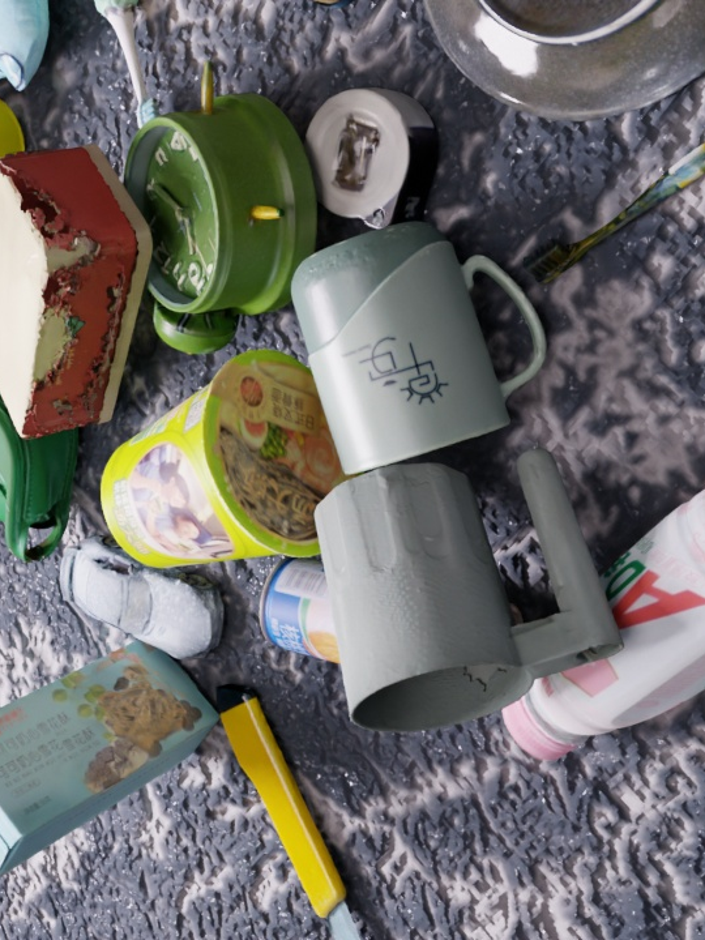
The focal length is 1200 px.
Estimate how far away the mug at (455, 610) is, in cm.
55.1
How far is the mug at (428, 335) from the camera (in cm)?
58.4
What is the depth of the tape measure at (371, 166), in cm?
60.3
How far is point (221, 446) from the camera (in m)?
0.611
